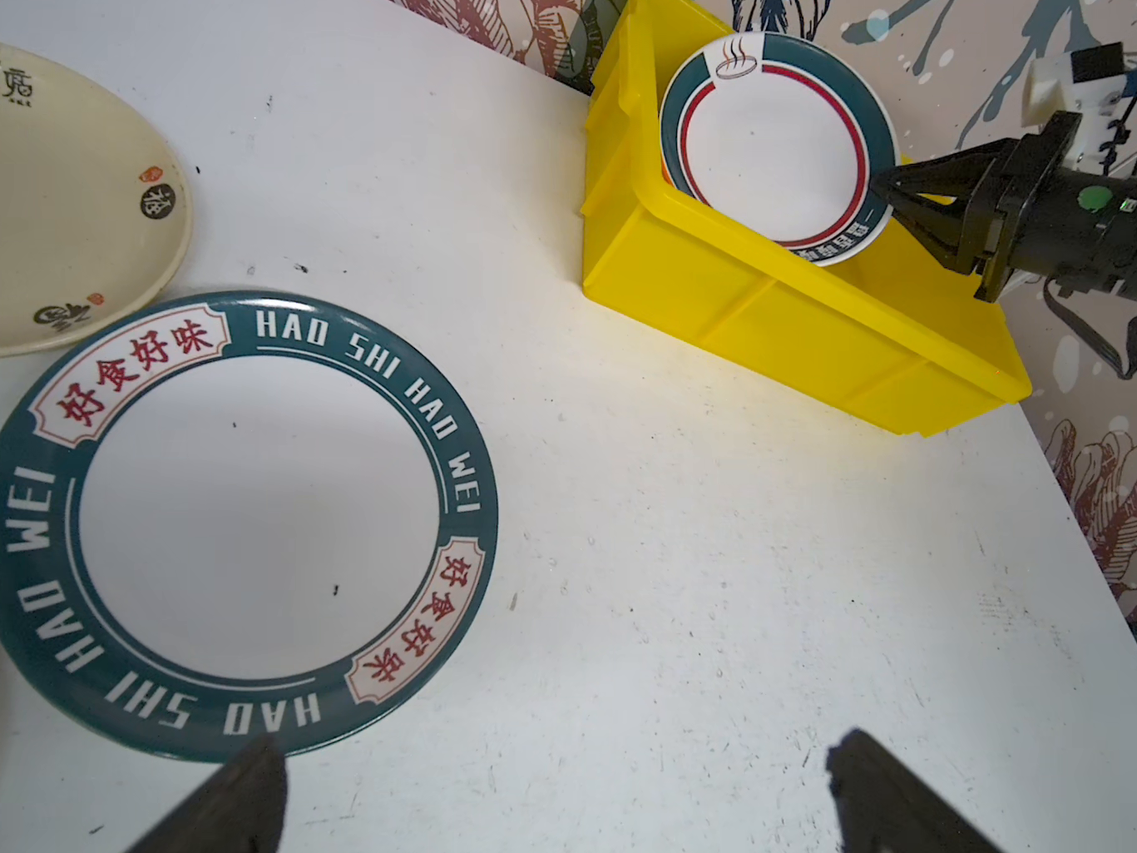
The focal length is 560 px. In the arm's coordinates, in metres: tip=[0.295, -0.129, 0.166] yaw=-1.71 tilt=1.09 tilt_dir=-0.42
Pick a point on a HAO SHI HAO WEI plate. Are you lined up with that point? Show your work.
HAO SHI HAO WEI plate: pixel (236, 518)
Going straight down, the gripper lands at: (362, 783)
Gap right in the picture ≈ -0.066 m
Gap up in the picture ≈ 0.087 m
Picture right, in the arm's axes = (cos(yaw), sin(yaw)) = (cos(-1.71), sin(-1.71)) = (-0.139, -0.990)
Picture up, in the arm's axes = (-sin(yaw), cos(yaw)) = (0.990, -0.139)
Move = gap right * picture right + gap up * picture up = -0.066 * (-0.139, -0.990) + 0.087 * (0.990, -0.139) = (0.095, 0.053) m
Goal = tip + move = (0.295, -0.129) + (0.095, 0.053) = (0.390, -0.076) m
Distance to move = sqrt(0.095^2 + 0.053^2) = 0.109 m
Lined up (within 0.02 m)? 0.109 >= 0.02, so no
